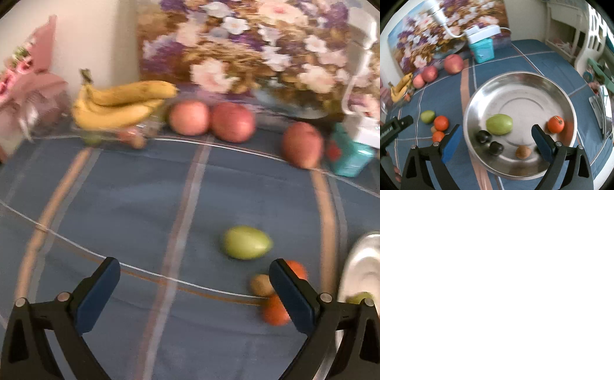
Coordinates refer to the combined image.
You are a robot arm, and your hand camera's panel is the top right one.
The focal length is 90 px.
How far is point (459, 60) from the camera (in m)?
0.280
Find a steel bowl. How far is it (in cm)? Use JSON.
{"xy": [526, 82], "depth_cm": 22.1}
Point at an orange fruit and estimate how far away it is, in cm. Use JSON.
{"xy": [555, 124], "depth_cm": 13.9}
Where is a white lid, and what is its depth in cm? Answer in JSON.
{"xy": [485, 34], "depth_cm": 23.9}
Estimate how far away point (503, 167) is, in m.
0.124
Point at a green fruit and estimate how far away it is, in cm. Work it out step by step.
Pixel: (499, 124)
Edge pixels: (485, 124), (512, 124)
Span in pixels = 512 - 485 = 27 px
Actual span ≈ 5.0 cm
Distance = focal length · actual span / span in pixels = 90 · 5.0 / 27 = 16.7 cm
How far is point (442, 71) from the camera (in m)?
0.339
